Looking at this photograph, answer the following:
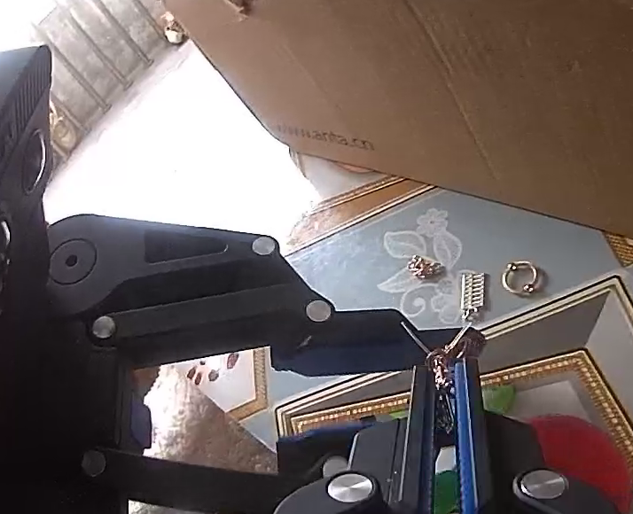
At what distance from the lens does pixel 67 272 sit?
145 millimetres

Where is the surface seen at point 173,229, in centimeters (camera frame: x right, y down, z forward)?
(-4.5, -0.8, 16.6)

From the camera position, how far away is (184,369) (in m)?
0.254

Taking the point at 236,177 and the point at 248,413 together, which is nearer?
the point at 248,413

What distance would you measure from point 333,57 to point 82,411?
0.458 ft

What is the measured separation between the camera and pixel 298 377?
0.209 m

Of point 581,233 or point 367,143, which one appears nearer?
point 581,233

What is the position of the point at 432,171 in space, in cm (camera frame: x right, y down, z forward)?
(4.6, -3.5, 21.4)

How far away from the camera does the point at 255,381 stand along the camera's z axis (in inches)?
8.69

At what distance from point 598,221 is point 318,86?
0.394 ft

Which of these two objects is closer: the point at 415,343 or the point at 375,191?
the point at 415,343

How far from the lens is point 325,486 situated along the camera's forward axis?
81 millimetres

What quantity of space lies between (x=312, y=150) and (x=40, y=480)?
0.700ft

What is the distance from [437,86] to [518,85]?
31 mm

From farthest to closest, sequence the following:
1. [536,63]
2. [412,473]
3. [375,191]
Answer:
[375,191]
[536,63]
[412,473]

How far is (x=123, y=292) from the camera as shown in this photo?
0.146 meters

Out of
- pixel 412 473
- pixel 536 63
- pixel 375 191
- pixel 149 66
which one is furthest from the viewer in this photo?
pixel 149 66

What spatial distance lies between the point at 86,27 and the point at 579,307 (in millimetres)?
2671

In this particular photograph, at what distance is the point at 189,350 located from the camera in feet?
0.480

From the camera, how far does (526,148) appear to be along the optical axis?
0.158 meters

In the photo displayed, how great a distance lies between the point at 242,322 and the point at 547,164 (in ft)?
0.341

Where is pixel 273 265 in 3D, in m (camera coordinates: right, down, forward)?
(-0.013, 0.002, 0.160)

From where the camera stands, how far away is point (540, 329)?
163 mm
